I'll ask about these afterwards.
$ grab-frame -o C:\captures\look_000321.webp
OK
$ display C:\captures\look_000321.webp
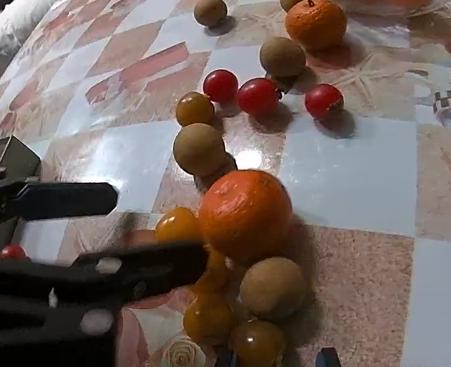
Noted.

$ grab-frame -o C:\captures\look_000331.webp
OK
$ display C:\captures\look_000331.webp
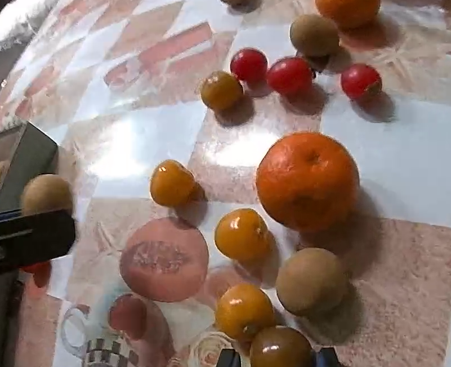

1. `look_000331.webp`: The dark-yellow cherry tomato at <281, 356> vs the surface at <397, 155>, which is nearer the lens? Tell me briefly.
That's the dark-yellow cherry tomato at <281, 356>.
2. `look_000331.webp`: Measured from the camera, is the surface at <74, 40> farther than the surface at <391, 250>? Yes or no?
Yes.
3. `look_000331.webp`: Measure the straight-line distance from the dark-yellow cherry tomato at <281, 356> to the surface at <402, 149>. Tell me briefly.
~10.2 centimetres
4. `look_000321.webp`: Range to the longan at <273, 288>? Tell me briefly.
The depth is 11.6 centimetres.
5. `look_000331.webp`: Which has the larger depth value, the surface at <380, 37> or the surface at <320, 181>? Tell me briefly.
The surface at <380, 37>.
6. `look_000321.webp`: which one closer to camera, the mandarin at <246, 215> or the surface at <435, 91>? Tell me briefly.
The mandarin at <246, 215> is in front.
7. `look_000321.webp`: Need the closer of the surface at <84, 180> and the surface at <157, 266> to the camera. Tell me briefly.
It looks like the surface at <157, 266> is nearer.
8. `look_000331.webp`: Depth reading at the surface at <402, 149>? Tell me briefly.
Depth: 13.9 centimetres.
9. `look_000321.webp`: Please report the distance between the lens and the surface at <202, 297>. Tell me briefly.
Roughly 13.5 centimetres.
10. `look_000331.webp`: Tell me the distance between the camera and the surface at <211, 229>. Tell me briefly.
The surface at <211, 229> sits about 15.9 centimetres away.
